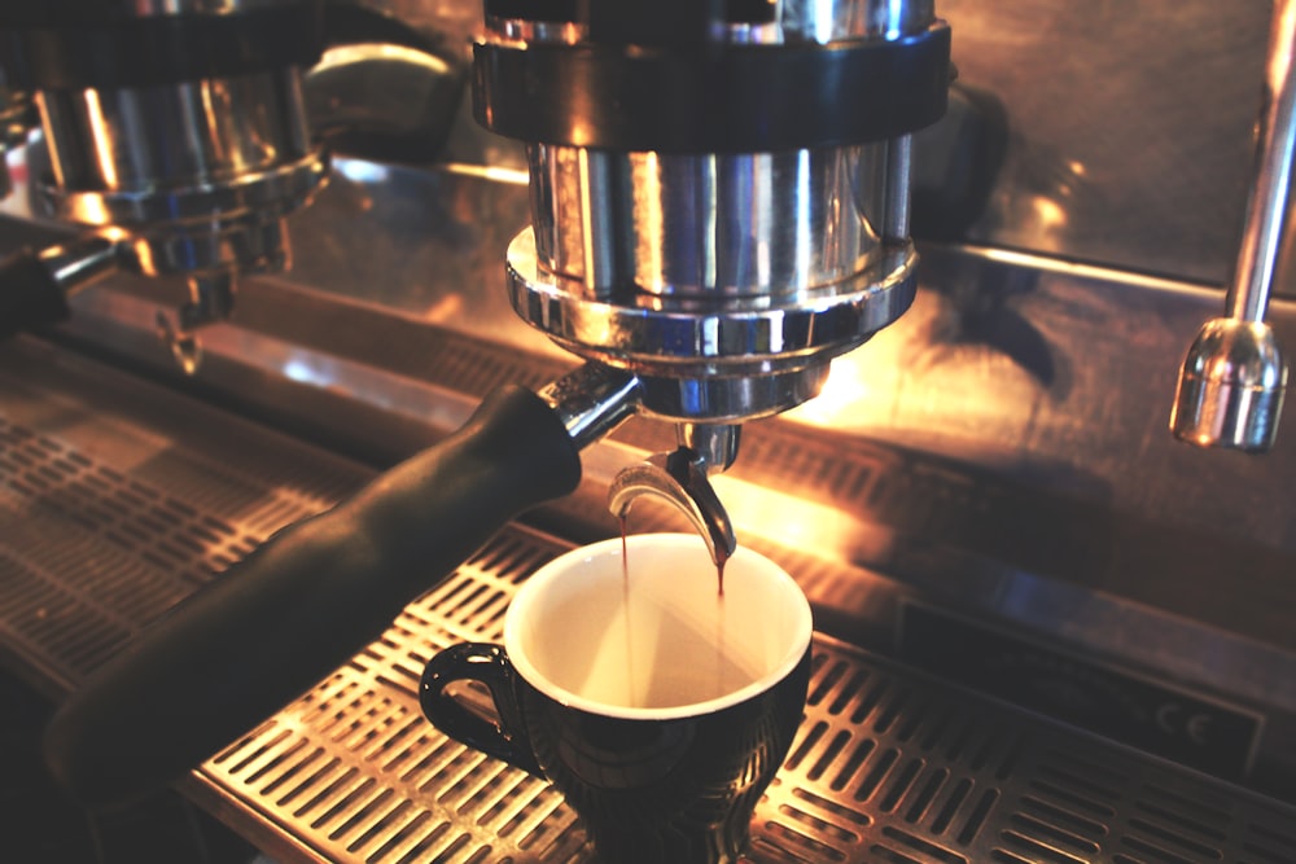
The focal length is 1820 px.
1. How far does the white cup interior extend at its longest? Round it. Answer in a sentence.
Based on the photo, the length of the white cup interior is estimated at 7 cm.
